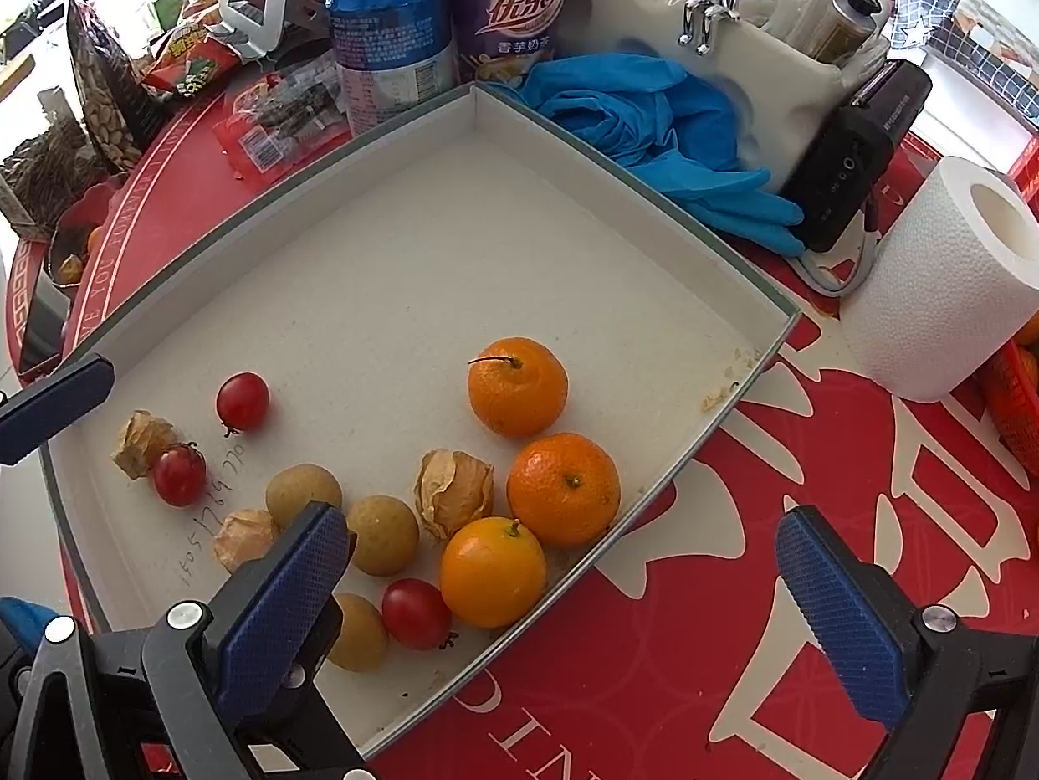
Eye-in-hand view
Can I get the width of the orange located at column 519, row 387? Report lengths in inches. approx. 1.4 in
Guess how far the orange located at column 519, row 387 is from the lens. Report lengths in inches. approx. 6.8 in
